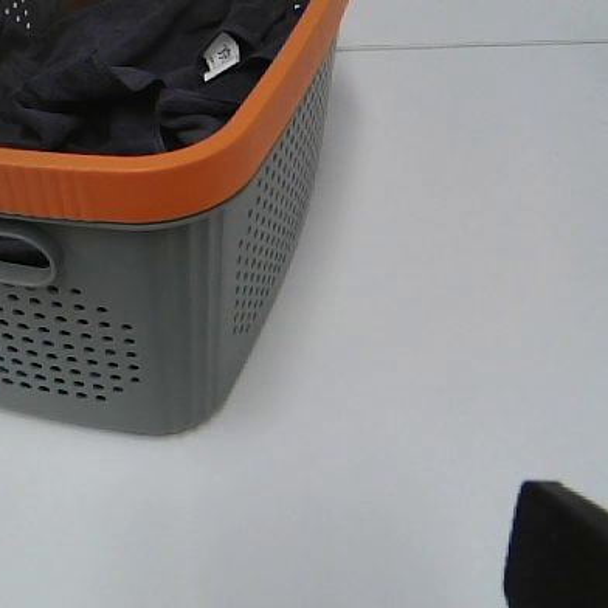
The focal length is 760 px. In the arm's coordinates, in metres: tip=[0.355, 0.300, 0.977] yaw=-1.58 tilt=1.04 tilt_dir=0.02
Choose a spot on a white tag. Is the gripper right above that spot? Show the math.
White tag: pixel (221, 55)
Spot straight below the gripper: below the image
Offset right in the image ≈ -0.004 m
Offset up in the image ≈ 0.402 m
Image right, in the arm's axes = (cos(yaw), sin(yaw)) = (cos(-1.58), sin(-1.58)) = (-0.009, -1.000)
Image up, in the arm's axes = (-sin(yaw), cos(yaw)) = (1.000, -0.009)
Move = offset right × image right + offset up × image up = -0.004 × (-0.009, -1.000) + 0.402 × (1.000, -0.009) = (0.402, 0.000) m
New position = tip + move = (0.355, 0.300) + (0.402, 0.000) = (0.757, 0.300) m
Distance to move = √(0.402² + 0.000²) = 0.402 m
Lined up (within 0.02 m)? 0.402 ≥ 0.02, so no
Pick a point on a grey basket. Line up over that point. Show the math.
Grey basket: pixel (127, 337)
Spot straight below the gripper: below the image
Offset right in the image ≈ -0.047 m
Offset up in the image ≈ 0.173 m
Image right, in the arm's axes = (cos(yaw), sin(yaw)) = (cos(-1.58), sin(-1.58)) = (-0.009, -1.000)
Image up, in the arm's axes = (-sin(yaw), cos(yaw)) = (1.000, -0.009)
Move = offset right × image right + offset up × image up = -0.047 × (-0.009, -1.000) + 0.173 × (1.000, -0.009) = (0.173, 0.045) m
New position = tip + move = (0.355, 0.300) + (0.173, 0.045) = (0.528, 0.345) m
Distance to move = √(0.173² + 0.045²) = 0.179 m
Lined up already (within 0.02 m)? 0.179 ≥ 0.02, so no
